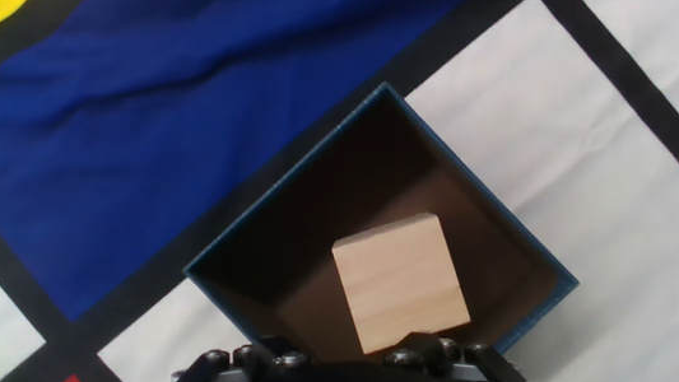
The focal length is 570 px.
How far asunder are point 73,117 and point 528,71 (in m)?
0.292

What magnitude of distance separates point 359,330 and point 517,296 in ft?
0.340

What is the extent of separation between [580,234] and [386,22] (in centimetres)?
18.3

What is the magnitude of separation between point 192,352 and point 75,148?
5.93 inches

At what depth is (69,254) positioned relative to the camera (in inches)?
14.86

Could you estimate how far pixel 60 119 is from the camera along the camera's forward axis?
1.234 feet

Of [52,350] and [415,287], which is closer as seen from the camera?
[415,287]

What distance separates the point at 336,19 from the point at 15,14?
0.676 ft

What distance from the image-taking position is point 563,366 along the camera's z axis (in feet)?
1.193

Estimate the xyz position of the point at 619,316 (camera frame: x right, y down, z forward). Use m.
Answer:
(0.177, 0.079, 0.362)

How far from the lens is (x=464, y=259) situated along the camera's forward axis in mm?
364

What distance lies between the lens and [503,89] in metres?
0.364

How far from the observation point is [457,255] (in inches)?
14.35

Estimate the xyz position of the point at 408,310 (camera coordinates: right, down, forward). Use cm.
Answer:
(3.7, 6.4, 31.0)

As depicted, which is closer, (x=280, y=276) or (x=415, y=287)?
(x=415, y=287)

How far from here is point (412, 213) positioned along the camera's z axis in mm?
366

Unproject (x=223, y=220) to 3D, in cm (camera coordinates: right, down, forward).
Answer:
(-7.5, 1.9, 37.3)

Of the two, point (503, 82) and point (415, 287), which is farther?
point (503, 82)

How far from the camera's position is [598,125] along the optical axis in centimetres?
36.1

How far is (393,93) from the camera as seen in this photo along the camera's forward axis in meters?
0.298

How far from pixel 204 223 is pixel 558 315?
23.3cm
